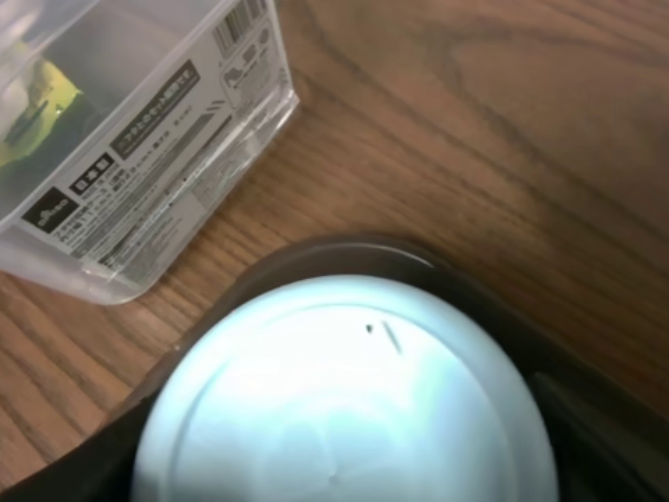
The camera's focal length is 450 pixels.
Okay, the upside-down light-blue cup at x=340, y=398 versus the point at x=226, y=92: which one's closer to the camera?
the upside-down light-blue cup at x=340, y=398
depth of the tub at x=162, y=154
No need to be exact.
about 13 cm
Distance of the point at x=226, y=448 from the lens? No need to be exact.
about 7 cm
